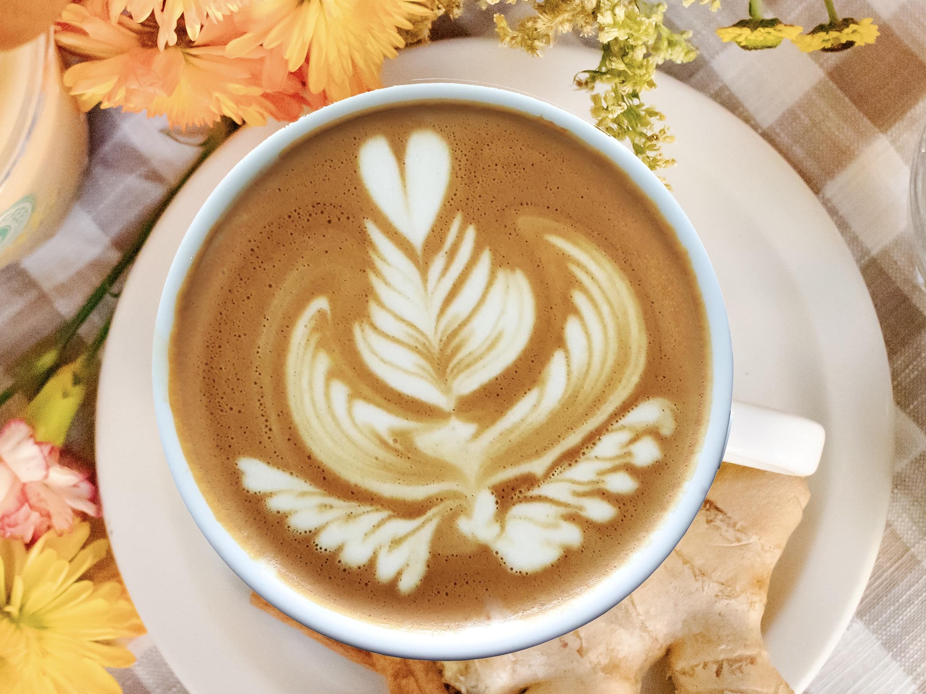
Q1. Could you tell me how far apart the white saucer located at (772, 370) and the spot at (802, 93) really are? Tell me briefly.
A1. Estimated: 6.8cm.

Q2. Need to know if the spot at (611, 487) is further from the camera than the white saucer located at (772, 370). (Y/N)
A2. N

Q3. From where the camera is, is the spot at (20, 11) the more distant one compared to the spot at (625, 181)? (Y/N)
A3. N

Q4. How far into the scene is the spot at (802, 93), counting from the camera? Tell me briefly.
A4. It's roughly 38.2cm from the lens.

